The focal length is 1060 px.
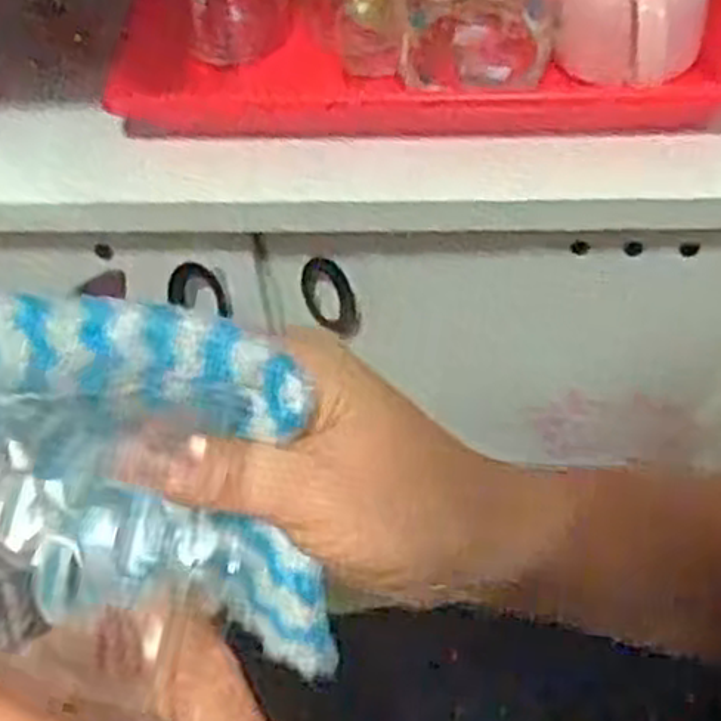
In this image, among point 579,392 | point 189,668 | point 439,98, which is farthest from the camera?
point 579,392

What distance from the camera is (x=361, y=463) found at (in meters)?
0.292

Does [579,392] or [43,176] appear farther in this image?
[579,392]

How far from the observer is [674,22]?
574 mm

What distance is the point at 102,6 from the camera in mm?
590

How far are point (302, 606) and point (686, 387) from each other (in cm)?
58.4

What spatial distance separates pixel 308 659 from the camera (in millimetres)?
333

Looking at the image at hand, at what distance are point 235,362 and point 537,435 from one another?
1.980 feet

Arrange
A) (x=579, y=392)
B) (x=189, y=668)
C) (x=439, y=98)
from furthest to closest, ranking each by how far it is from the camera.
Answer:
(x=579, y=392) → (x=439, y=98) → (x=189, y=668)

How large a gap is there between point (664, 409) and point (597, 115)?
338 millimetres

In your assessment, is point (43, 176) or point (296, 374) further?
point (43, 176)

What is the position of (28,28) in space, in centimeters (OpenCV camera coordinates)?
(-18.7, -18.7, 58.6)

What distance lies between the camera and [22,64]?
0.599 meters

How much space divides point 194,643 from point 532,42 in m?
0.415

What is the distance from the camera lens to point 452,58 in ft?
1.975

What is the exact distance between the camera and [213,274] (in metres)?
0.686

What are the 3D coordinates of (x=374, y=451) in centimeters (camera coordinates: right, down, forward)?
(0.4, 2.4, 29.4)

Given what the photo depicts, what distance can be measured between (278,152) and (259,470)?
369 mm

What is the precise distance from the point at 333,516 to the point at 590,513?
0.252 ft

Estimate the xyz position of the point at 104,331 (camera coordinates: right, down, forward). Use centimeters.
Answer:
(-6.3, -0.7, 26.4)

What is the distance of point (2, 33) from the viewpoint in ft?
1.918

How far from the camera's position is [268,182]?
0.618 meters

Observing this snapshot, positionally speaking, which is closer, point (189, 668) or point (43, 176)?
point (189, 668)
